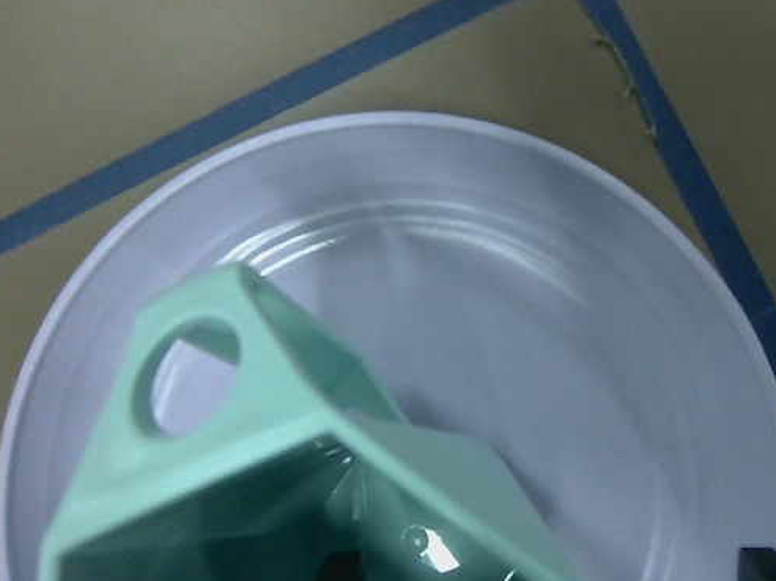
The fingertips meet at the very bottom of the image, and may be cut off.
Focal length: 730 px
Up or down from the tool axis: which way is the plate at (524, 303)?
up

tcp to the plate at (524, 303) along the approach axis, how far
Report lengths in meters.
0.045

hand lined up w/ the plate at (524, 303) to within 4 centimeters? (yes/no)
No.

